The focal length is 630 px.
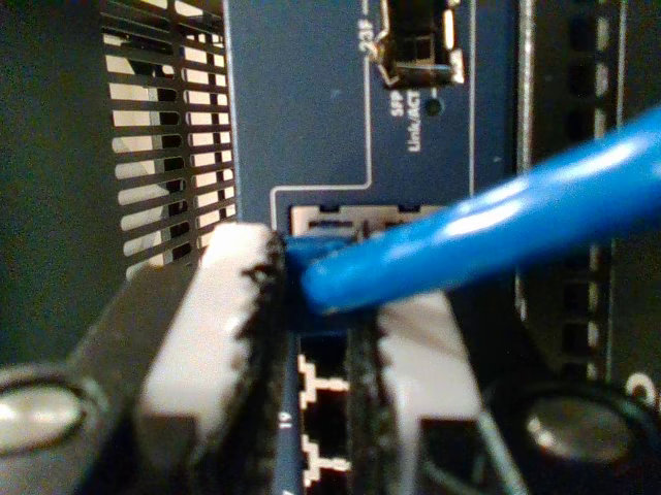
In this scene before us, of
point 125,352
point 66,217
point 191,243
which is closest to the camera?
point 125,352

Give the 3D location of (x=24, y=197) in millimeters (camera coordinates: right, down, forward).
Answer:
(-133, -20, 268)

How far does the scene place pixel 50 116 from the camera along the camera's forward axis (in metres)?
0.283

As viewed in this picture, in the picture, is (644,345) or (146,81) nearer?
(644,345)

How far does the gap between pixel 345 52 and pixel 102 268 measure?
0.263 metres

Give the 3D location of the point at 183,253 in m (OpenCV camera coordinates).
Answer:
(-0.101, 0.005, 0.412)

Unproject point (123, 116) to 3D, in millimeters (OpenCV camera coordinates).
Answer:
(-115, -70, 341)

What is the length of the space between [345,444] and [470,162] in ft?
0.168

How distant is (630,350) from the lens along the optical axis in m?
0.084

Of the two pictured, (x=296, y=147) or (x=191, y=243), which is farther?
(x=191, y=243)

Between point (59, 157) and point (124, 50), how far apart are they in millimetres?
82

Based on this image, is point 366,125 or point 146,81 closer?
point 366,125

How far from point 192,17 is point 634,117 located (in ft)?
1.383

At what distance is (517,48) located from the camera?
0.283 ft

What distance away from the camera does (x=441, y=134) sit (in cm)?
9.3

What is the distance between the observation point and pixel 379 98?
0.307 feet

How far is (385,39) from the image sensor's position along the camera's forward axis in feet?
0.298

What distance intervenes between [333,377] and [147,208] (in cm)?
28.7

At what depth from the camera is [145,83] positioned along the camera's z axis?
362 mm

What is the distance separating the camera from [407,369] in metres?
0.067

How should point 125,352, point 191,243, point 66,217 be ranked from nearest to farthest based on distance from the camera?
point 125,352, point 66,217, point 191,243

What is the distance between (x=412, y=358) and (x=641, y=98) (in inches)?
1.69

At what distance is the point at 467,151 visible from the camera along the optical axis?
93 millimetres
